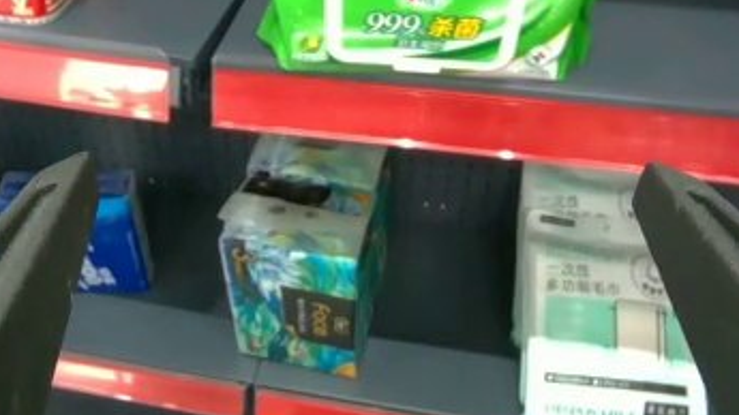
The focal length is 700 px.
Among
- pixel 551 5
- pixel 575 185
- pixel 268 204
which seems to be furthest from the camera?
pixel 575 185

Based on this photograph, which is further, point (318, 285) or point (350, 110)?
point (318, 285)

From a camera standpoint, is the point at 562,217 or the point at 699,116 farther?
the point at 562,217

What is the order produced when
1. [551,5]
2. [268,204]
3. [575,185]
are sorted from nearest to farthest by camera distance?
[551,5] < [268,204] < [575,185]

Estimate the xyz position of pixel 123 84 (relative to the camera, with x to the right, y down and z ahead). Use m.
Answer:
(-0.166, -0.083, 0.466)

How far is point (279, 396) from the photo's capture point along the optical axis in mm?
714

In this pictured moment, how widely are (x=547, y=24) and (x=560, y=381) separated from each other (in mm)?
399

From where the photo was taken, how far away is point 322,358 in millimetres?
721

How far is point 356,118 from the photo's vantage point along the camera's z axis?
463 mm

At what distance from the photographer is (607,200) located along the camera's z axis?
0.800 m

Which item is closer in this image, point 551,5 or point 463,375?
point 551,5

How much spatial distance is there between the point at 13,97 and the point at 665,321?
0.624 meters

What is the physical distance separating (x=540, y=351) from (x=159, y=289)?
1.396 ft

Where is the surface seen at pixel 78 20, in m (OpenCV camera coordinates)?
(-0.205, -0.132, 0.485)

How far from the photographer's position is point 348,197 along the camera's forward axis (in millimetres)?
667

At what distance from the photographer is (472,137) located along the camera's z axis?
461 mm

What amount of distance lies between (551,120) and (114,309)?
0.543 m

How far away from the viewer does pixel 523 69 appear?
0.454 m

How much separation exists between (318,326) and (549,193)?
0.988ft

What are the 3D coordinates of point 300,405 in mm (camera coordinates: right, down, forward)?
(-69, 201, 711)

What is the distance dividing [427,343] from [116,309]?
0.350m

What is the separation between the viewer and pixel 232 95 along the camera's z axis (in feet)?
1.536

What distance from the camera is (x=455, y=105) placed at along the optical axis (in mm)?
456
